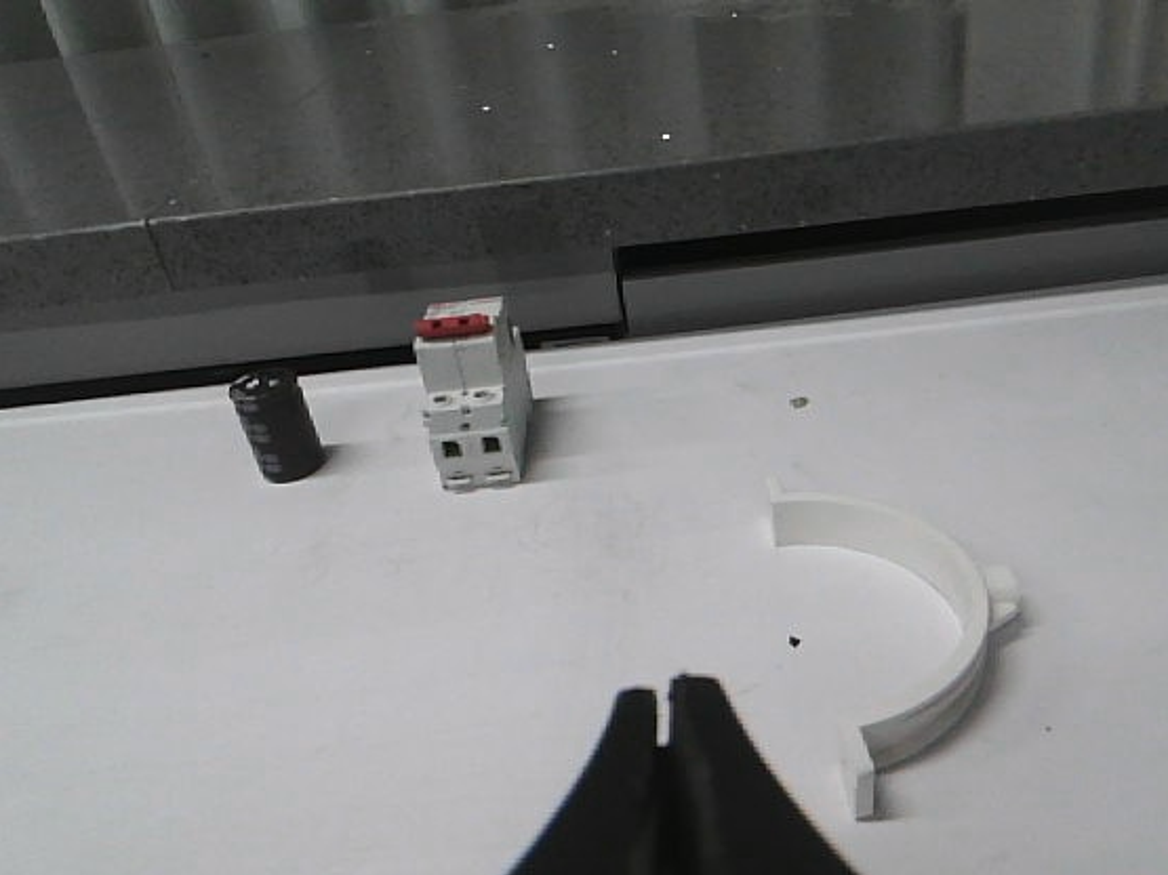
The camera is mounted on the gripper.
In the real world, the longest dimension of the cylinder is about 5.2 centimeters.
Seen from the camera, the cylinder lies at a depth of 47.1 centimeters.
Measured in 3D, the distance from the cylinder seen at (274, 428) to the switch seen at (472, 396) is 9.8 centimeters.
